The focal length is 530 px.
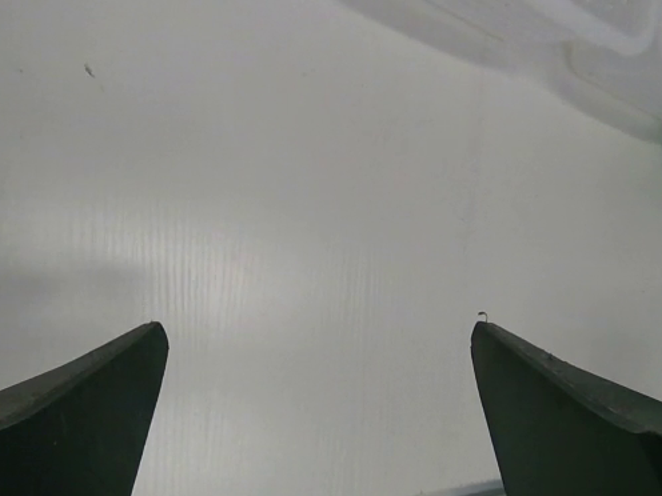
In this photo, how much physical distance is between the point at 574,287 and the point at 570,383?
1.539 feet

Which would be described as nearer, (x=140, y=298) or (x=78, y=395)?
(x=78, y=395)

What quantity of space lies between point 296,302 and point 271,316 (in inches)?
0.84

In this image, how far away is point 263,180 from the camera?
341mm

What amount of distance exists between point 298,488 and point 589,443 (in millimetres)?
311

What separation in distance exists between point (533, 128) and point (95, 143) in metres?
0.378

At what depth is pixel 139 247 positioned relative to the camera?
299 mm

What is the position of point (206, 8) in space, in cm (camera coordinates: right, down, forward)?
(-7.9, -14.8, 32.3)

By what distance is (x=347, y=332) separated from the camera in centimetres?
37.5

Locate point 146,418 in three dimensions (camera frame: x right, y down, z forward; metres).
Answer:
(-0.048, 0.044, 0.129)

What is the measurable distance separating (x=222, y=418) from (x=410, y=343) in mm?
159

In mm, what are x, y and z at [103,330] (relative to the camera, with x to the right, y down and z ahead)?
(-131, 47, 288)

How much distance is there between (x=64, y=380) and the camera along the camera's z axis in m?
0.095

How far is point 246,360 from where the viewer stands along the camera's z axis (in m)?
0.333

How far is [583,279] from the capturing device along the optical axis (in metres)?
0.529

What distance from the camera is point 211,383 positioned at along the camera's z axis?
32.1cm

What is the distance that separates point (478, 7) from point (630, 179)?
0.315m

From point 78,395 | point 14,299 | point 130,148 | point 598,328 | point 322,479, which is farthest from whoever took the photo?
point 598,328

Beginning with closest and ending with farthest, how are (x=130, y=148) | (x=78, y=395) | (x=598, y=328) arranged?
(x=78, y=395) < (x=130, y=148) < (x=598, y=328)

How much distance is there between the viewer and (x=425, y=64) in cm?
41.7

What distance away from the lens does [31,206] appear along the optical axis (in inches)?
10.64

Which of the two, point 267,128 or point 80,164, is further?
point 267,128

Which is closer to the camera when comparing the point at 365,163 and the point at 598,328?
the point at 365,163
